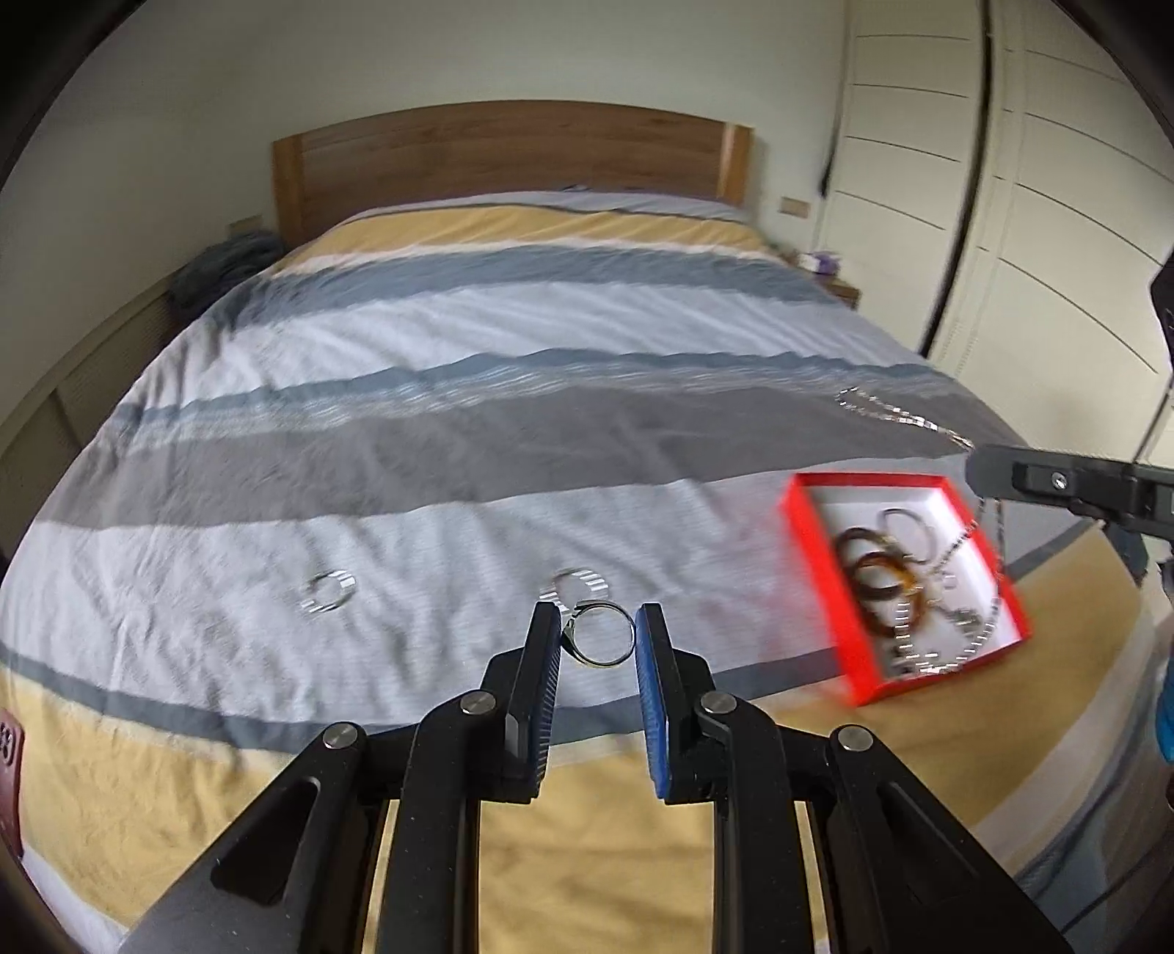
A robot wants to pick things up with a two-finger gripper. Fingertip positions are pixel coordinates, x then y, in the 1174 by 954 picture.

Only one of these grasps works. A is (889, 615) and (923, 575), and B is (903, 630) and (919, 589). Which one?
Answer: A

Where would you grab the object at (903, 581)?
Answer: [[851, 551], [925, 615]]

